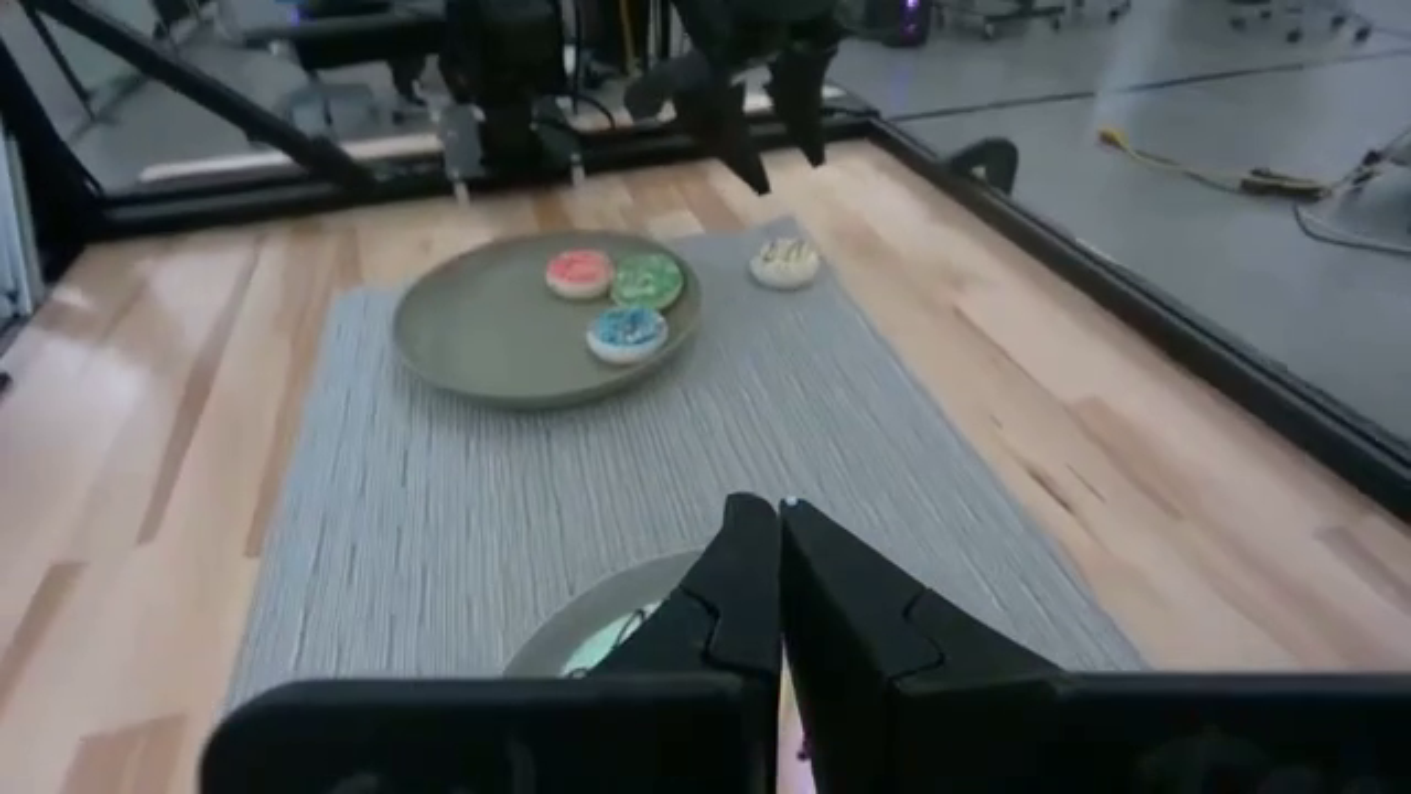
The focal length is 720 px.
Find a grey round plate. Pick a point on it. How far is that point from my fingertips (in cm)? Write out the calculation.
Where the fingertips would meet: pixel (777, 523), depth ≈ 10.9 cm
Grey round plate: pixel (488, 331), depth ≈ 47.2 cm
Forward = object depth - fingertip depth = 47.2 - 10.9 = 36.3 cm
Right of the fingertips ≈ -15.6 cm
Down from the fingertips ≈ -6.4 cm
Straight-line distance = √(forward² + right² + down²) = √(36.3² + (-15.6)² + (-6.4)²) = 40.0 cm
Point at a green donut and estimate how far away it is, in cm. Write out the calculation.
Position in the image: (649, 283)
Edge pixels: (614, 282), (682, 282)
Size in the image = 682 - 614 = 68 px
Physical size ≈ 4.7 cm
Depth = focal length · physical size / size in the image = 720 · 4.7 / 68 = 49.8 cm
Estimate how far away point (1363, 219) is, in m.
2.545
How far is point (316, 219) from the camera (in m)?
0.617
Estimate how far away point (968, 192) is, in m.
0.618
